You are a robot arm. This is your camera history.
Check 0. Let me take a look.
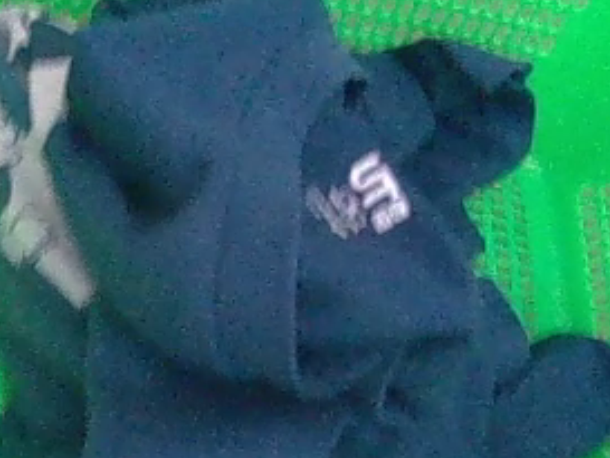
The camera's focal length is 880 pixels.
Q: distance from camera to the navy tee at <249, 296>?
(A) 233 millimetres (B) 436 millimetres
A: (A) 233 millimetres
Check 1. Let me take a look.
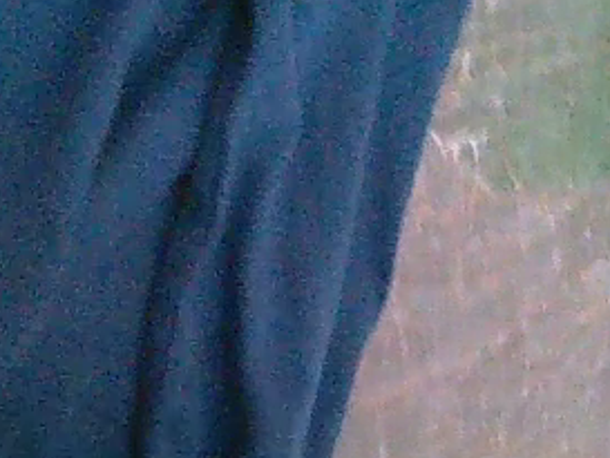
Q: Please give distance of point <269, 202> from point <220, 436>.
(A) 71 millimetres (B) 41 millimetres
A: (A) 71 millimetres
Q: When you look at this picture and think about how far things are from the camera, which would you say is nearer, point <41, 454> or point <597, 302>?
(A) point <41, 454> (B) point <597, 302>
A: (A) point <41, 454>
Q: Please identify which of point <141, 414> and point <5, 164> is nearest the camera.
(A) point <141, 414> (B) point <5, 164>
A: (B) point <5, 164>
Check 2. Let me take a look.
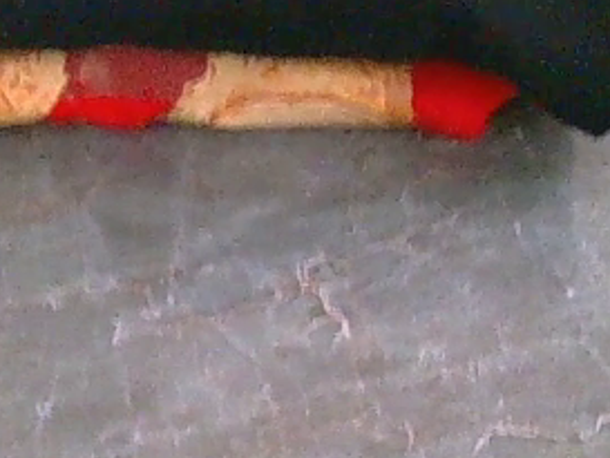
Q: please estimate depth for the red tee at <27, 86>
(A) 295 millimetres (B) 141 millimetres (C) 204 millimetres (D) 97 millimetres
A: (C) 204 millimetres
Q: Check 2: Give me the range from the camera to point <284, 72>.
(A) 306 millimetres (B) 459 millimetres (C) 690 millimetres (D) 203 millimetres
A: (D) 203 millimetres
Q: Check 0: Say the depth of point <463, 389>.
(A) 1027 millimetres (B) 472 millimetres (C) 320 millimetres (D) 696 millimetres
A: (C) 320 millimetres
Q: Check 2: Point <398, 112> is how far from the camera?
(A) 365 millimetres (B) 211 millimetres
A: (B) 211 millimetres
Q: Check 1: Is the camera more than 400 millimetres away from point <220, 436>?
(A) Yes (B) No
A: (B) No
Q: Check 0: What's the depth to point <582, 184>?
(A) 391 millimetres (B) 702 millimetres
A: (A) 391 millimetres
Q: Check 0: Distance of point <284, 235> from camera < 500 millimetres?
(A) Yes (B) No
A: (A) Yes
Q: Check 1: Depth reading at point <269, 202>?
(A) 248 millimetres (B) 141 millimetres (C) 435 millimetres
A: (A) 248 millimetres
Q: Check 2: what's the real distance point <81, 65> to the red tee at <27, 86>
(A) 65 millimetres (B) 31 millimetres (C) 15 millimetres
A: (C) 15 millimetres
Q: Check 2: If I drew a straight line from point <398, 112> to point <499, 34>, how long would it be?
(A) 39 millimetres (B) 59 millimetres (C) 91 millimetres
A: (A) 39 millimetres
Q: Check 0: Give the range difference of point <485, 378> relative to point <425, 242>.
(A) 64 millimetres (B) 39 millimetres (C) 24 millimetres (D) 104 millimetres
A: (A) 64 millimetres
